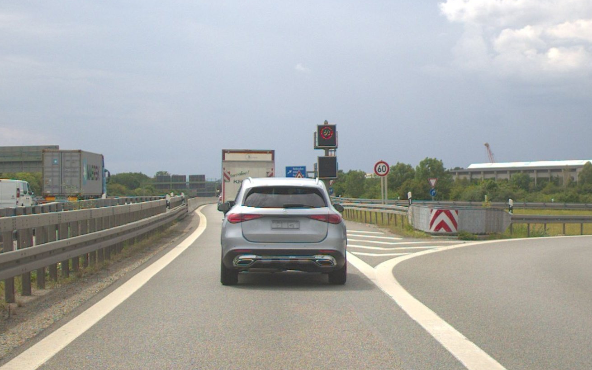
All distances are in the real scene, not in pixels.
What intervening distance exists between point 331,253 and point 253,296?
138 centimetres

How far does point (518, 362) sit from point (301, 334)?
9.87 feet

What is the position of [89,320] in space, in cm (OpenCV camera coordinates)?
(-230, 150, 1728)

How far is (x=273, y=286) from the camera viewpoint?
2257 centimetres

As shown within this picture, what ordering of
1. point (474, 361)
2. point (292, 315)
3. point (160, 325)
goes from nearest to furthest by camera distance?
point (474, 361) < point (160, 325) < point (292, 315)

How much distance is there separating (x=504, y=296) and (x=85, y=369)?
922 cm

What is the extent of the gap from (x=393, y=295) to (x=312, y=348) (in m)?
6.80

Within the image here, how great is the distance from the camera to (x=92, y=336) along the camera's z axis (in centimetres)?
1549

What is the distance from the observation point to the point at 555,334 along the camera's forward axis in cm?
1554

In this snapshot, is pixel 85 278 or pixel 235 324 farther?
pixel 85 278

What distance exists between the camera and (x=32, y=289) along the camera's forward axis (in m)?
22.5

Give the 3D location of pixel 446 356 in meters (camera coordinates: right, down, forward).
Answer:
(1.32, 1.49, 13.59)

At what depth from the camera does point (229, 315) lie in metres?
17.8

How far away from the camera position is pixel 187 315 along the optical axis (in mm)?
18051

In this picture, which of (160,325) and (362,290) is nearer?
(160,325)

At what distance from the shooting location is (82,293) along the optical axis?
874 inches

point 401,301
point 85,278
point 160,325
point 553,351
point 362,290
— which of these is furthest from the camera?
point 85,278

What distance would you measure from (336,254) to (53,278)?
4.76 m

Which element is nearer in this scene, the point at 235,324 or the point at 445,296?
the point at 235,324

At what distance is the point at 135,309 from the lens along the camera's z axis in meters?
18.5

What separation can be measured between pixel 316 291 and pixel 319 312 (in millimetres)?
3434

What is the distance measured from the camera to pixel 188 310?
18653 mm

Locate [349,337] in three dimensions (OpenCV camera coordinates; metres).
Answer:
(0.53, 1.49, 15.26)
